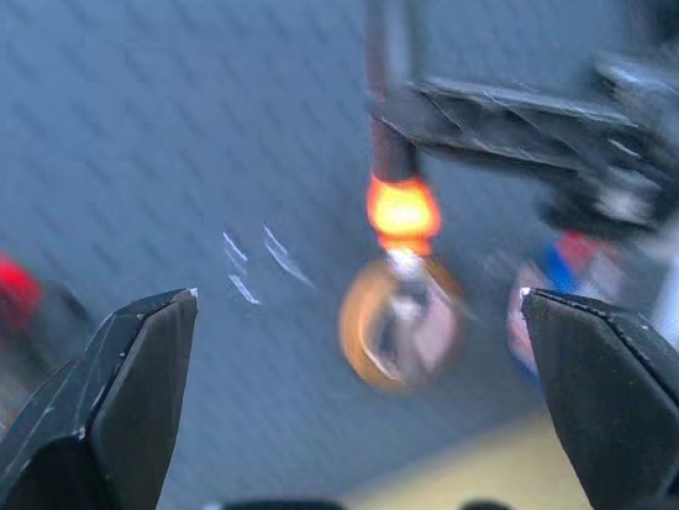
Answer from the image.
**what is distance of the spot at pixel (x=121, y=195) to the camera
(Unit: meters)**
Roughly 0.258 m.

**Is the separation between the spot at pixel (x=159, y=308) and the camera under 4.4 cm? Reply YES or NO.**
NO

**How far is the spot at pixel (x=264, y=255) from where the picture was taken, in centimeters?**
Roughly 30.0 cm from the viewpoint.

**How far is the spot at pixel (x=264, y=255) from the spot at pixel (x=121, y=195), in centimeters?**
Approximately 8.9 cm.

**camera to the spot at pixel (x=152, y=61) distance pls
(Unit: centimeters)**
Estimated at 25.2 cm.

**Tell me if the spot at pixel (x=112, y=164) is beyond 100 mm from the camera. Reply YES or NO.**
YES

